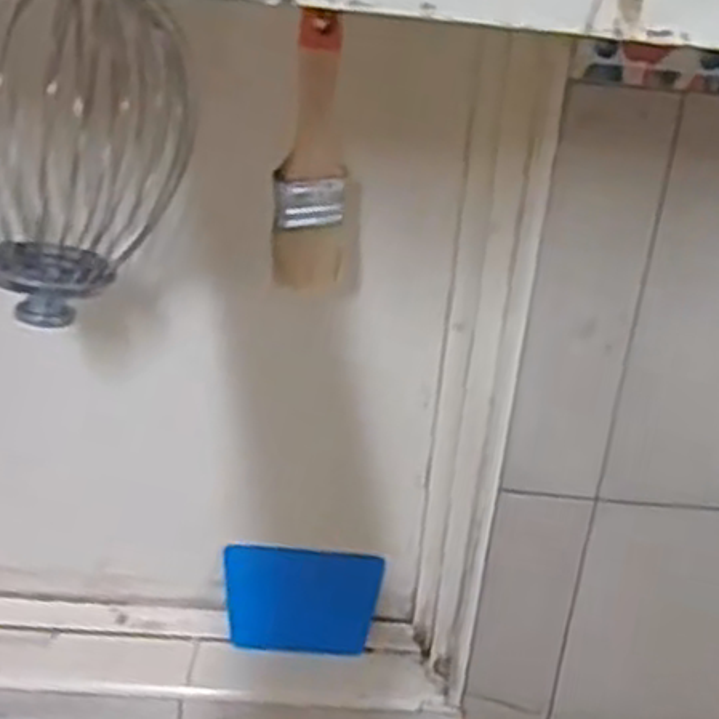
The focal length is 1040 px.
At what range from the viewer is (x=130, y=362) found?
79.5 cm

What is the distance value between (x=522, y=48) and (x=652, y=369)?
9.03 inches

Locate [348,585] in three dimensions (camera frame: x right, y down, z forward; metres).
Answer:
(-0.008, 0.188, 0.876)

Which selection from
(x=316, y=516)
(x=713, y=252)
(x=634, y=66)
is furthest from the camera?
(x=316, y=516)

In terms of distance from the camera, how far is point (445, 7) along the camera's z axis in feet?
1.206

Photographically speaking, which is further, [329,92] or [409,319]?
[409,319]

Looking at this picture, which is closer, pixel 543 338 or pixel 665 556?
pixel 543 338

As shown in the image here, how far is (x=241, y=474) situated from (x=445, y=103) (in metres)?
0.337

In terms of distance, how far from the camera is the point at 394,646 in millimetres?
885

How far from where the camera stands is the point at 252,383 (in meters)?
0.790

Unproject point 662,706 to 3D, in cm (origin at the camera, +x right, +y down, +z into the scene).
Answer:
(24.9, 28.6, 83.8)

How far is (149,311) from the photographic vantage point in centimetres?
77.4

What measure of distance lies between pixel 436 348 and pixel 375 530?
0.178 meters

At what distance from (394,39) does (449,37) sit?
0.115ft

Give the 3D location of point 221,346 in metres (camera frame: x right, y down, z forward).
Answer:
(-0.099, -0.009, 0.782)

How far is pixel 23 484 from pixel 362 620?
0.971ft

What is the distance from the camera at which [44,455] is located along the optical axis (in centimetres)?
86.1

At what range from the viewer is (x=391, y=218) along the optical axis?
74.0 centimetres

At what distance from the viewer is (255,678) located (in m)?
0.877

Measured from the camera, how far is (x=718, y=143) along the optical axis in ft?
2.040

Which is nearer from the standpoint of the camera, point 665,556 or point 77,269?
point 77,269

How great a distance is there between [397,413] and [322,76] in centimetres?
28.9

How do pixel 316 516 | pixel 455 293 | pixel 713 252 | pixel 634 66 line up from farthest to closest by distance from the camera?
pixel 316 516 > pixel 455 293 > pixel 713 252 > pixel 634 66
